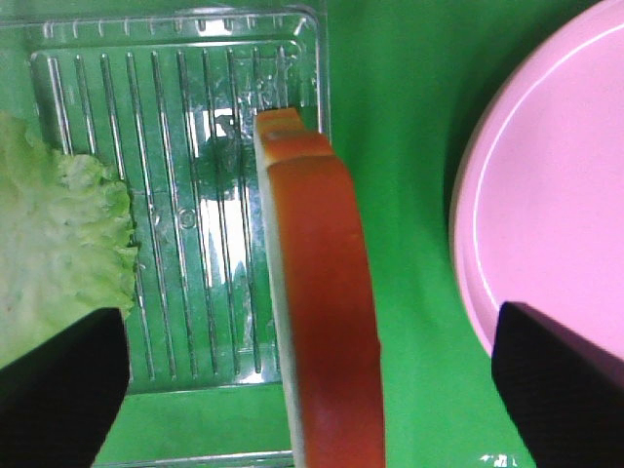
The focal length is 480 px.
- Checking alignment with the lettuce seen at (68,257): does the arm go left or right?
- Left
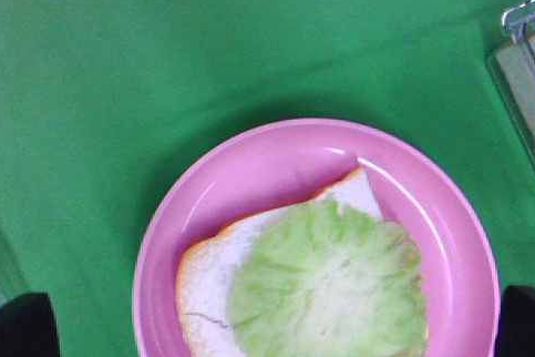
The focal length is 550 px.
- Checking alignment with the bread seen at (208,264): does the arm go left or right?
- Left
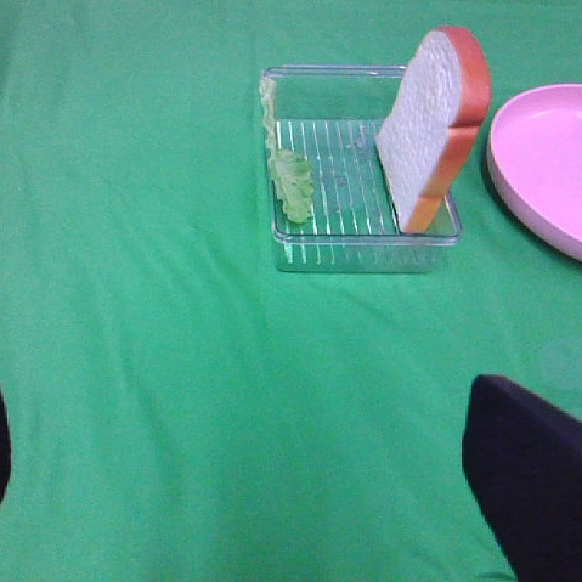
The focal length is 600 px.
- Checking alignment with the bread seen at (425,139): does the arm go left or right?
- Right
